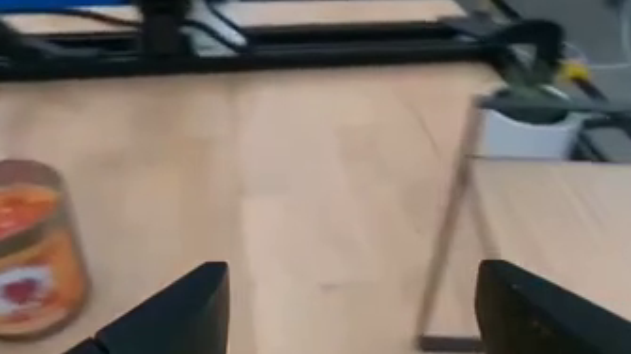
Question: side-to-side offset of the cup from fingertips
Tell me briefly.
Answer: Maybe 0.182 metres left.

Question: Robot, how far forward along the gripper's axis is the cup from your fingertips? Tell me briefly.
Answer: 0.230 metres or so.

